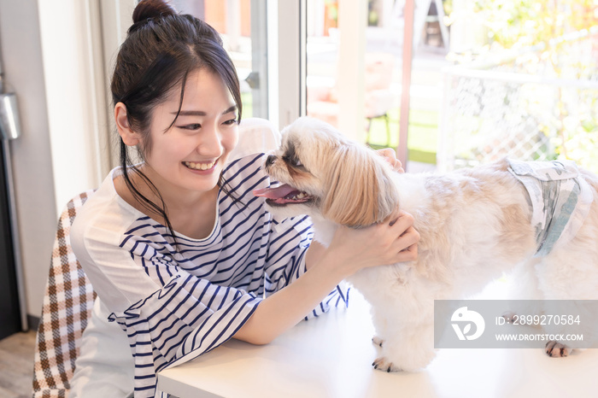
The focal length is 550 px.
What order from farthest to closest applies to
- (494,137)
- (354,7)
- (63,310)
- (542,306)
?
1. (494,137)
2. (354,7)
3. (63,310)
4. (542,306)

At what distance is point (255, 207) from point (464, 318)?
545 millimetres

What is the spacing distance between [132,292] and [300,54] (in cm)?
125

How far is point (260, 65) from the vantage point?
2227 millimetres

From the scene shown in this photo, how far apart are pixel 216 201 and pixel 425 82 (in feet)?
9.09

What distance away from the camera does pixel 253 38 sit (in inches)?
87.1

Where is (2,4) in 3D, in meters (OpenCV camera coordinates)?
(-1.23, -0.81, 2.28)

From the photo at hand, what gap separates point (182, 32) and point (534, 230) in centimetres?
81

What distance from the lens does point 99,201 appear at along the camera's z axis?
3.99ft

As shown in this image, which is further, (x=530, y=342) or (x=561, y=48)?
(x=561, y=48)

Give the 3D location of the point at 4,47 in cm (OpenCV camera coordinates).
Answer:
(-125, -64, 233)

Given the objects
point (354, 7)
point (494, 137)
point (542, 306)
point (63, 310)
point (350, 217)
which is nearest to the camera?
point (350, 217)

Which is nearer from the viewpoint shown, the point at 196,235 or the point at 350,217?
the point at 350,217

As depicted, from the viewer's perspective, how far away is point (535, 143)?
2.85m

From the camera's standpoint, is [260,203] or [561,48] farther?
[561,48]

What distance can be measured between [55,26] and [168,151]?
144 cm

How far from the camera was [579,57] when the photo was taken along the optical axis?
2.52 meters

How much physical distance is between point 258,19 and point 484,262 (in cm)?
149

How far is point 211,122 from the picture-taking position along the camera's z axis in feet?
3.69

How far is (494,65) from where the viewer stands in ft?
9.20

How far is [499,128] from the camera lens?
2.95 m

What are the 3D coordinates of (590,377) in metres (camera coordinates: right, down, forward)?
(0.53, 0.33, 1.01)

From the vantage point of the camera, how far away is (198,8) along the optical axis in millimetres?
2348
